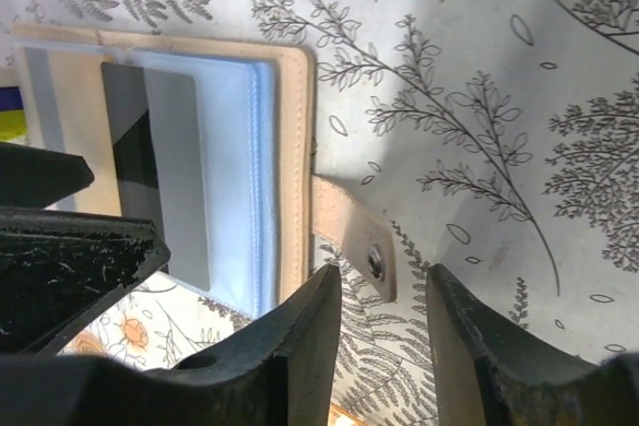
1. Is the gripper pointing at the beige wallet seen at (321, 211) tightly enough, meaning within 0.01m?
No
